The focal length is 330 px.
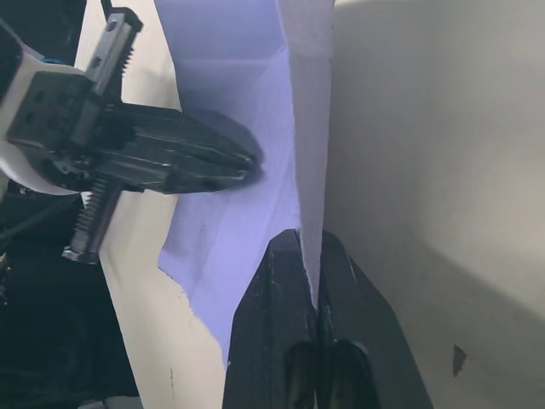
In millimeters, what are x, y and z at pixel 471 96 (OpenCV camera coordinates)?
(47, -25, 79)

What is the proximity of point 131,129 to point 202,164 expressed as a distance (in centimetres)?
3.8

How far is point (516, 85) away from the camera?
0.073 metres

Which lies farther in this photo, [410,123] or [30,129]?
[30,129]

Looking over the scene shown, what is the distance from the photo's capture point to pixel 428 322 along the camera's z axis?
8.0cm

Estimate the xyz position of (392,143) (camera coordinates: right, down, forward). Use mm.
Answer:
(33, -16, 91)

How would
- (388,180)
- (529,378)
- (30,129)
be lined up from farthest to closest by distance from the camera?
(30,129), (388,180), (529,378)

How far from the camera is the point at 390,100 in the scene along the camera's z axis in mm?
93

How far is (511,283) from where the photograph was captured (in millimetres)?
70

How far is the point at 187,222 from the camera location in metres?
0.158

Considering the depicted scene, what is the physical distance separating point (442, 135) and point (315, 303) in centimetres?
5.3

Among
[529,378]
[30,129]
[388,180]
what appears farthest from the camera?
[30,129]

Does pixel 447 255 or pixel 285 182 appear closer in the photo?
pixel 447 255

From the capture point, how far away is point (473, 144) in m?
0.077

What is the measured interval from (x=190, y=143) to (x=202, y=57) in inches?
1.61

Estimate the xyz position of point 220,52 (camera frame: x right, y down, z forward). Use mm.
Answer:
(-21, -60, 132)

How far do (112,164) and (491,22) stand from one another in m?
0.132

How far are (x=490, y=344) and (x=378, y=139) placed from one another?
5.6 centimetres

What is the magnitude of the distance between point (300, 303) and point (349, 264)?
0.015 m

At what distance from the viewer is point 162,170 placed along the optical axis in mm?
122

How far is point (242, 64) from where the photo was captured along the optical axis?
0.428ft

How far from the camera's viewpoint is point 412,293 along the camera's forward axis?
3.29 inches

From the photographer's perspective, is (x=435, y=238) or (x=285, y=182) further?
(x=285, y=182)
